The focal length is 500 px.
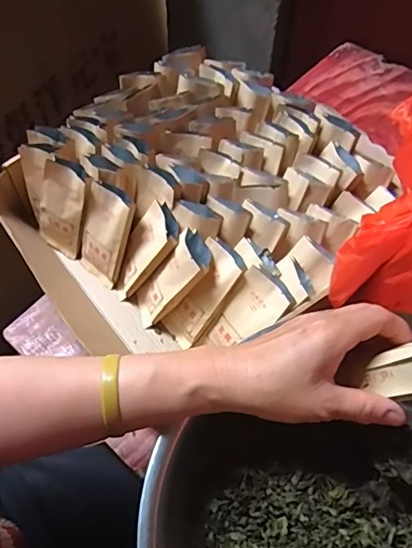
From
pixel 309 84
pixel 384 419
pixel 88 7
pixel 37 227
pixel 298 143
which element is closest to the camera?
pixel 384 419

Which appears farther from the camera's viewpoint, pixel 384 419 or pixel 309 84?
pixel 309 84

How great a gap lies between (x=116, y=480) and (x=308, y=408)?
237mm

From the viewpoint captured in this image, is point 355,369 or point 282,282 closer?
point 355,369

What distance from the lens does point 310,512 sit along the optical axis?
0.366 m

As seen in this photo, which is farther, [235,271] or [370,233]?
[235,271]

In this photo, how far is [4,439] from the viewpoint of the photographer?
0.329 meters

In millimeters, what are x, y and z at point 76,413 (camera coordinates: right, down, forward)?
(-91, 99, 339)

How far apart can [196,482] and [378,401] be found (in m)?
0.162

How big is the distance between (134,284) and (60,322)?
0.294 feet

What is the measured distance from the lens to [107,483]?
1.536 feet

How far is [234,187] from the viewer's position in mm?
495

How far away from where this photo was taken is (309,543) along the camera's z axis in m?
0.366

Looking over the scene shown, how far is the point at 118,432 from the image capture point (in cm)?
35.7

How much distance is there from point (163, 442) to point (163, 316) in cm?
16.5

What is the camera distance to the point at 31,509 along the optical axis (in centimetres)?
45.5

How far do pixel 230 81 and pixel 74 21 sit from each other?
3.149 ft

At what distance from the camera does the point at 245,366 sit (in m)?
0.342

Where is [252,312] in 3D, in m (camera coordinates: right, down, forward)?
(0.041, 0.036, 0.456)

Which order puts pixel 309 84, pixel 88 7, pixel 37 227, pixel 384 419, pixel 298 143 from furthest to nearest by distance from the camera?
pixel 88 7
pixel 309 84
pixel 37 227
pixel 298 143
pixel 384 419

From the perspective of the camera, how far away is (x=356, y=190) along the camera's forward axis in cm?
50.8

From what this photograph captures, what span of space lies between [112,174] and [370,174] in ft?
0.816

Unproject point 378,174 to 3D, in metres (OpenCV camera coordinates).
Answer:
(0.164, -0.094, 0.501)
